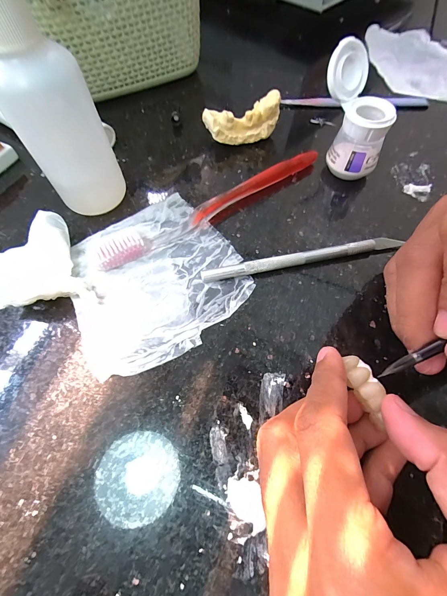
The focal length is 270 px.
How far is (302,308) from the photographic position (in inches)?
6.56

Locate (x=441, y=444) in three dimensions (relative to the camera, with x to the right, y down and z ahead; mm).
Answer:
(77, 52, 96)

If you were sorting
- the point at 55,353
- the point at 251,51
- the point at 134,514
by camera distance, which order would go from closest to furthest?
the point at 134,514
the point at 55,353
the point at 251,51

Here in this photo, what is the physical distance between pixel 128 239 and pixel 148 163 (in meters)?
0.093

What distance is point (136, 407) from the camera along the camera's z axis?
5.59 inches

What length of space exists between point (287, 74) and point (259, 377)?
0.506 m

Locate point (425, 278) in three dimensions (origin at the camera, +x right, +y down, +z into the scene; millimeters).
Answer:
(84, -8, 113)

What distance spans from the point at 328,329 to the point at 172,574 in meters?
0.135

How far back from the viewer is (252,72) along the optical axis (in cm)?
47.0

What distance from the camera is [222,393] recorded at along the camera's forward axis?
145 millimetres

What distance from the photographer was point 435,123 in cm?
25.1

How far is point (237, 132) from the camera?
0.749ft

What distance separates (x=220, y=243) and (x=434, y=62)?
38.0 cm

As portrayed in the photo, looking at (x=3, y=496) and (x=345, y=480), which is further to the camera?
(x=3, y=496)

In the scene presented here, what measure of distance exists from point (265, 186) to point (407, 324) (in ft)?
0.469

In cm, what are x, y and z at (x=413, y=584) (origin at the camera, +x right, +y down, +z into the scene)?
(4.4, 6.6, 6.3)

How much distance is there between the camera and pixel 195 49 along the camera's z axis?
0.277 meters

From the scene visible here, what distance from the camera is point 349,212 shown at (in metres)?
0.202

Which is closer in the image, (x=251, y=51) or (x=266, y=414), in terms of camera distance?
(x=266, y=414)

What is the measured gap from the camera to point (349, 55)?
179mm

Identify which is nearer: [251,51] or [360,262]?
[360,262]

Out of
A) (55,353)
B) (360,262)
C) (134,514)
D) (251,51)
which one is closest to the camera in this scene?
(134,514)

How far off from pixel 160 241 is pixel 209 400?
0.112m
